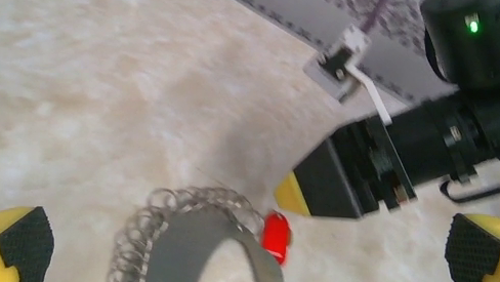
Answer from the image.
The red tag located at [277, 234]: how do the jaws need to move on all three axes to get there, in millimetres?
right: 24 mm, down: 188 mm, forward: 178 mm
